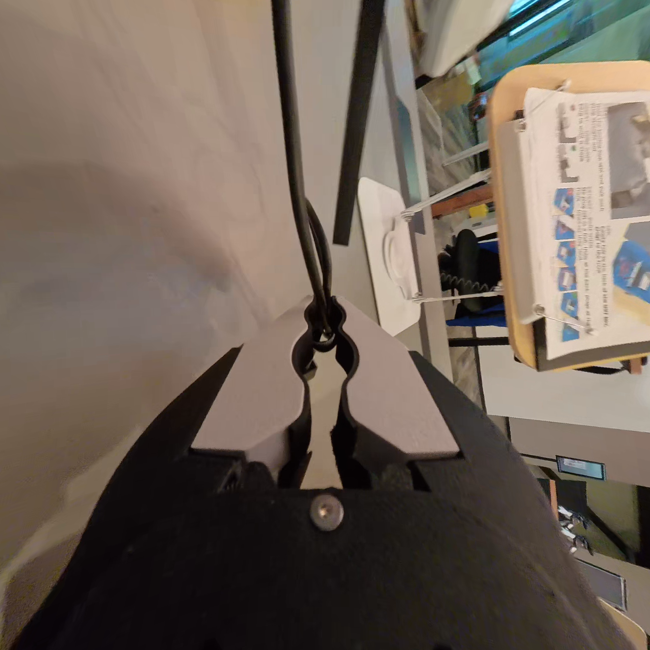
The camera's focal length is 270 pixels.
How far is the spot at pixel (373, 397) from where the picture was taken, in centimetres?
That's 7.7cm.
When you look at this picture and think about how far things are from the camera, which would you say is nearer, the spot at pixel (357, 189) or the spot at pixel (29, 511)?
The nearer one is the spot at pixel (29, 511).
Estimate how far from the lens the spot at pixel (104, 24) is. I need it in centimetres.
About 15.1cm from the camera.
